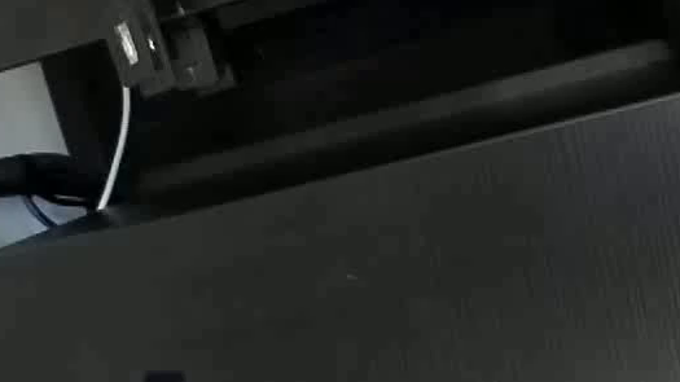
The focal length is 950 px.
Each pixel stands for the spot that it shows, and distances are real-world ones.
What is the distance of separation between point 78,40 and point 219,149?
31.45 inches

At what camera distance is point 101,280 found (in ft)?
1.578

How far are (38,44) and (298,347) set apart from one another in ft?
0.755

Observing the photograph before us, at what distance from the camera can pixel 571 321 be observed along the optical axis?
1.481ft

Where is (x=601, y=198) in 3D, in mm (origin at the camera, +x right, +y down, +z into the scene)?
(117, 5, 444)

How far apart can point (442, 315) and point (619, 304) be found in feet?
0.265

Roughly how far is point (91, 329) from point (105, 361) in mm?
19

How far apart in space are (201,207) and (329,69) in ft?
2.767

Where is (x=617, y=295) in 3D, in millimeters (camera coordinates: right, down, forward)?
(127, 49, 447)

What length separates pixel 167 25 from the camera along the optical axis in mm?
539

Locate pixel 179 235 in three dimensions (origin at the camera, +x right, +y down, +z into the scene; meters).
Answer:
(-0.081, 0.022, 0.473)

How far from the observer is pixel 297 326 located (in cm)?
47.0

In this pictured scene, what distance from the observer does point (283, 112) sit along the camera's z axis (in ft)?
4.303

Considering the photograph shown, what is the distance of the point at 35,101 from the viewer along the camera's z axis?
1115 mm

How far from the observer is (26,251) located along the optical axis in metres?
0.488

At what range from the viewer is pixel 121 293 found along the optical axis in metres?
0.480

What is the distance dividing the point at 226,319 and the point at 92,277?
0.073 m

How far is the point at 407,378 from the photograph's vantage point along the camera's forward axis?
46.5cm
